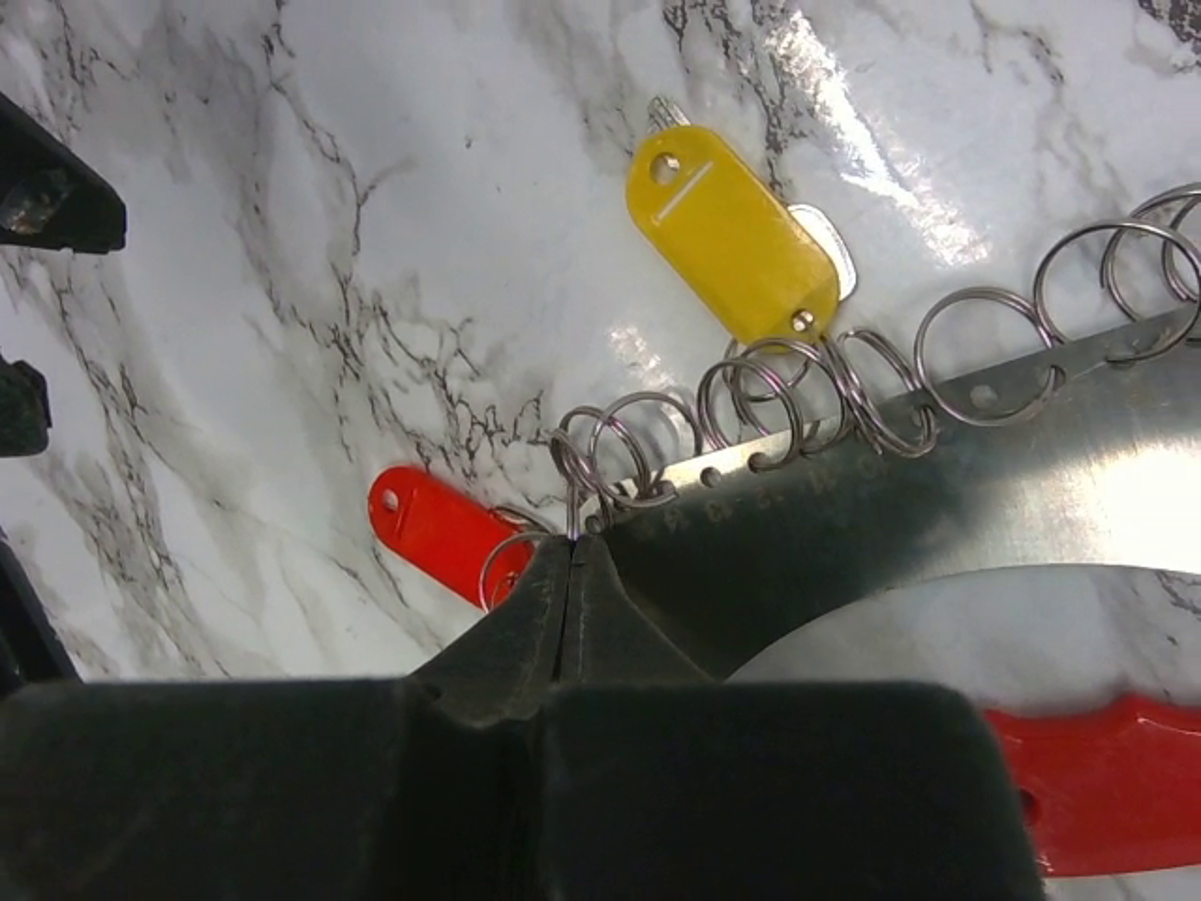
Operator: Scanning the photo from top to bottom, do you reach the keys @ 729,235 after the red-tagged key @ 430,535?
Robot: no
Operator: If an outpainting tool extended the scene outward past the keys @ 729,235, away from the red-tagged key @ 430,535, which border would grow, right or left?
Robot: right
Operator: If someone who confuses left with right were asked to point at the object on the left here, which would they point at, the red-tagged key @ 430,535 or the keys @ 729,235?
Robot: the keys
